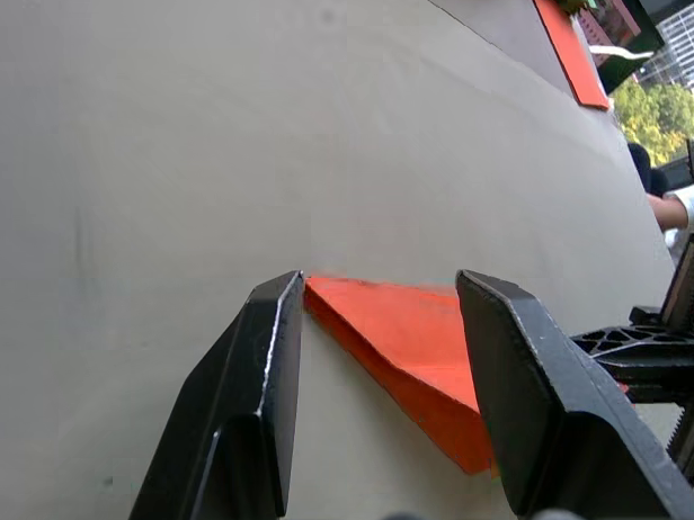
Query: I want to know how far the spot at pixel x=336, y=32 is from the camera. Give it in millimetres. Digits only.
Result: 223
Query: depth of the spot at pixel x=287, y=248
Give it in millimetres. Digits only.
Result: 154
Query: Compute the norm of the vector from the spot at pixel x=28, y=339 to the spot at pixel x=287, y=248. Give it in millimetres. Digits only.
Result: 79
Query: How far would I have to move to get from the spot at pixel x=619, y=140 to the spot at pixel x=363, y=373 in a straight line (millimetres)? Digits only.
Result: 614
Query: Can you tell how far the spot at pixel x=503, y=334 is from the camera (millimetres)? Digits only.
Result: 73
Query: Which sits further from the lens, the spot at pixel x=363, y=373 or the spot at pixel x=619, y=140?
Result: spot at pixel x=619, y=140
